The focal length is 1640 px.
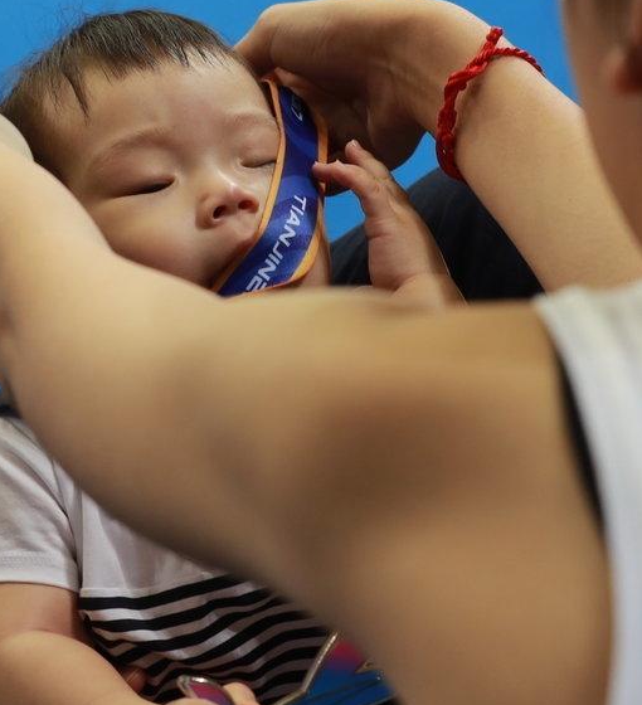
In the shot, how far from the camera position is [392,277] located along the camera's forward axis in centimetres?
120

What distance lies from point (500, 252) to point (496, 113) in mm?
126

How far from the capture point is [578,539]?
0.60 meters

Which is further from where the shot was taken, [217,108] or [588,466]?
[217,108]

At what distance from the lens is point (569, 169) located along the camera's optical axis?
1.16 meters

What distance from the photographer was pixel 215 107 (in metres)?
1.17

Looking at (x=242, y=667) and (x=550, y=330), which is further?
(x=242, y=667)

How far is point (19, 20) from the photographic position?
4.25 m

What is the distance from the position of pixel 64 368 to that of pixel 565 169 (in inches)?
21.5

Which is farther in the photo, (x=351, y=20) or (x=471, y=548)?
(x=351, y=20)

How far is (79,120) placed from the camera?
115 centimetres

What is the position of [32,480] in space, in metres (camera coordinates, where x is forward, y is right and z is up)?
(1.07, -0.19, -0.08)

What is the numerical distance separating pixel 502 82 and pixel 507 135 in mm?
45

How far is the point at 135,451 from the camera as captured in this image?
2.25 feet

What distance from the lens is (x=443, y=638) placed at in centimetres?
62

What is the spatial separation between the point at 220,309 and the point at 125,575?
16.8 inches

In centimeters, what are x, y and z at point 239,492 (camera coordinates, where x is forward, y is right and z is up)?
(66, -3, -6)

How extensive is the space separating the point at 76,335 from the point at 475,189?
56 cm

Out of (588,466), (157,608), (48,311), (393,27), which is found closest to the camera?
(588,466)

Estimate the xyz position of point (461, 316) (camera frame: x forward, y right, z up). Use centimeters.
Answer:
(66, 6, 1)

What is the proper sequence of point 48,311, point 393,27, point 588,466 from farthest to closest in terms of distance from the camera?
point 393,27, point 48,311, point 588,466

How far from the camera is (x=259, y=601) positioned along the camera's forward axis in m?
1.09

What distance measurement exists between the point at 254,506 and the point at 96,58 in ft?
1.99
